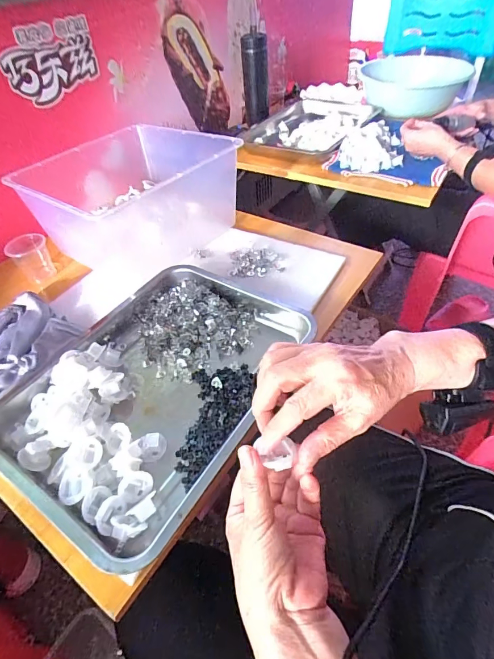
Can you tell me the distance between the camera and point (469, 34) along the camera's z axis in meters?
1.169

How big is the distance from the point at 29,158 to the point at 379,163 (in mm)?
729

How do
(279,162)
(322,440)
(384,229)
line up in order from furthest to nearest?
(384,229)
(279,162)
(322,440)

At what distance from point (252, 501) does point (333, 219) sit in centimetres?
96.1

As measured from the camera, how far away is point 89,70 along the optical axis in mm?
713

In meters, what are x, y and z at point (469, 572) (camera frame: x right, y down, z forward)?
(0.159, 0.173, 0.267)

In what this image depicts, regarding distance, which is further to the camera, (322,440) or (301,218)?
(301,218)

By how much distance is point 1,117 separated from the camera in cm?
63.8

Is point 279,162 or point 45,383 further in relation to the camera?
point 279,162

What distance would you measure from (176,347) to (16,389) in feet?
0.664

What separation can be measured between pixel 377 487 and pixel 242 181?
1085mm

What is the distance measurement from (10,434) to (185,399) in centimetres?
20.4

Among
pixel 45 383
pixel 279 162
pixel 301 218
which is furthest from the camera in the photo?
pixel 301 218

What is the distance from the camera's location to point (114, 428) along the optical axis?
42.8 centimetres

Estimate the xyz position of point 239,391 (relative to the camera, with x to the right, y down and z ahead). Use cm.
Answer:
(-0.9, 7.8, 46.9)

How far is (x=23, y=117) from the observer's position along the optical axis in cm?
66.9

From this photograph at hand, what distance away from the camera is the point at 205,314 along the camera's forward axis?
1.781ft

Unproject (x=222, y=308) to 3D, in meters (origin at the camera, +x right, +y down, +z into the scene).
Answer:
(-0.037, -0.031, 0.560)

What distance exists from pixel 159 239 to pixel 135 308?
188 millimetres

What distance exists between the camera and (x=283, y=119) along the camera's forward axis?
104.9 cm

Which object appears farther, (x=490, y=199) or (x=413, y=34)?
(x=413, y=34)

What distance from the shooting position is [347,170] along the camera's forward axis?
2.792 ft

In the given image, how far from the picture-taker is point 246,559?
0.896 ft
